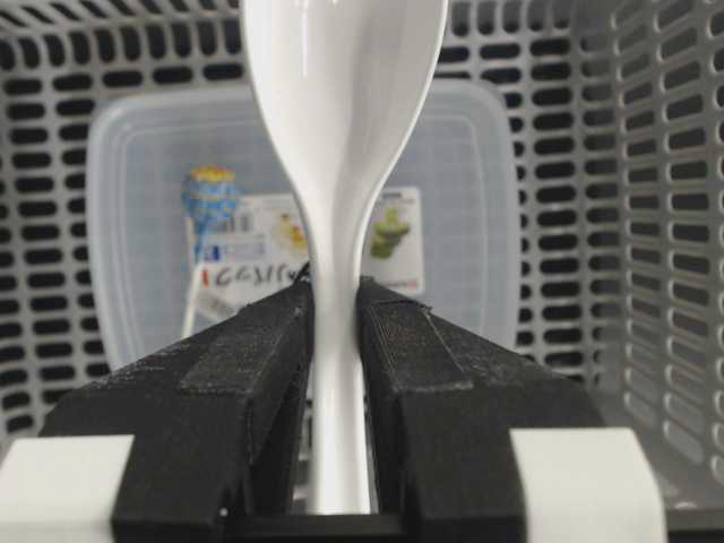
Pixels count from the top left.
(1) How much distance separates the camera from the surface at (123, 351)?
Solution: Approximately 361 mm.
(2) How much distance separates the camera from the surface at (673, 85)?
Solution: Approximately 364 mm.
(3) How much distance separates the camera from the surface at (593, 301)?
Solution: Approximately 445 mm.
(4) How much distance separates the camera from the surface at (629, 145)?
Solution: Approximately 413 mm.
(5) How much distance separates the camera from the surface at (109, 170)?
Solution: Approximately 351 mm.
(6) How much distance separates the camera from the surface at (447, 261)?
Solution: Approximately 361 mm.
